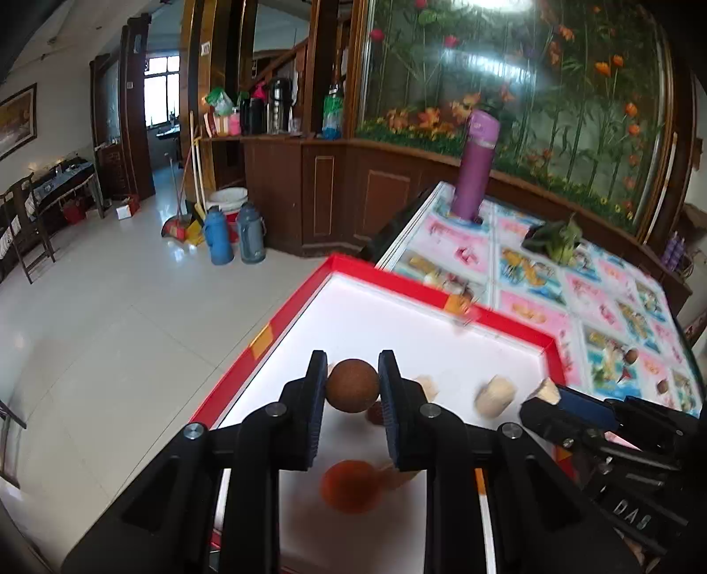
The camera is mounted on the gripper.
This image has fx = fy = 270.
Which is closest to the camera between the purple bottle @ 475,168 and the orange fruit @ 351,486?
the orange fruit
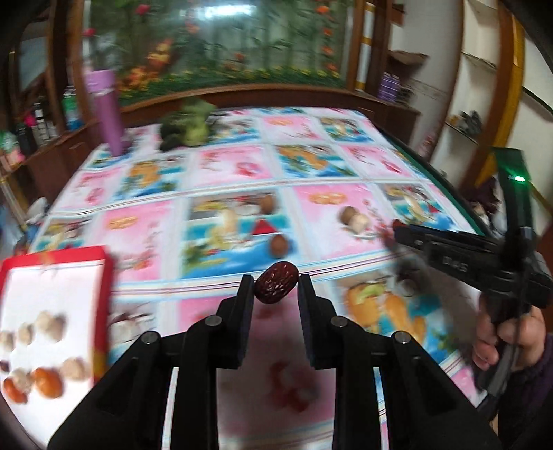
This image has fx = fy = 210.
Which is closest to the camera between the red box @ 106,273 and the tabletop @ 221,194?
the red box
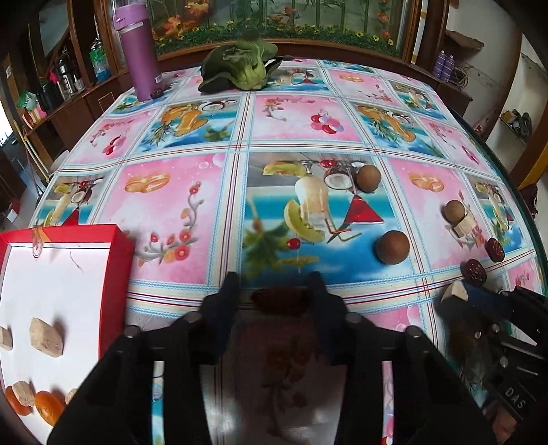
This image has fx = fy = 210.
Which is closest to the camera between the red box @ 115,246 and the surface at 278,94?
the red box @ 115,246
